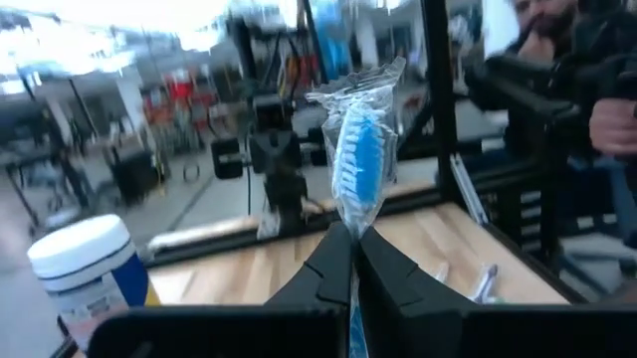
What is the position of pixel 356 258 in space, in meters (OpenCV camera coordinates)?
(0.010, 0.021, 0.089)

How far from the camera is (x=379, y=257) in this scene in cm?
8.0

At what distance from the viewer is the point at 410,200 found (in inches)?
28.95

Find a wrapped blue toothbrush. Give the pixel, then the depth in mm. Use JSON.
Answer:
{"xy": [360, 159], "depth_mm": 100}

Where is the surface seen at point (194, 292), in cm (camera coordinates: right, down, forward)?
(-23.2, 20.3, 58.7)

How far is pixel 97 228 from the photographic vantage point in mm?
393

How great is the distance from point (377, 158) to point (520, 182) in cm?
78.1

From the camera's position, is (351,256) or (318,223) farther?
(318,223)

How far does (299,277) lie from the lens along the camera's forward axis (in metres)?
0.069

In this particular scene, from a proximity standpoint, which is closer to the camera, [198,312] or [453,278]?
[198,312]

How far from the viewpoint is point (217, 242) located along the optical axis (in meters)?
0.724

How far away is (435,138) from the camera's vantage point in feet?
2.139

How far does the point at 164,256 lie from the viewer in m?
0.710

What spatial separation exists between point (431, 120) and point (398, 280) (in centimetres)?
62.2

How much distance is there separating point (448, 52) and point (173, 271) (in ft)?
2.225

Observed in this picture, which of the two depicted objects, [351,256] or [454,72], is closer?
[351,256]

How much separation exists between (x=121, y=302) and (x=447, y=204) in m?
0.646

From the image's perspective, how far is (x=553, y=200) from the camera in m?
0.741
